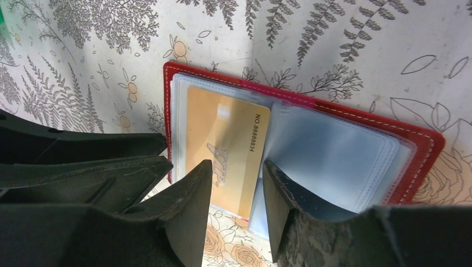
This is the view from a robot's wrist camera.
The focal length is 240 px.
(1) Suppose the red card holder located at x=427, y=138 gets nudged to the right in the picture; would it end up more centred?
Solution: No
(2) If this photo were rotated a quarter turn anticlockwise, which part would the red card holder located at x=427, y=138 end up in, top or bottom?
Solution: Top
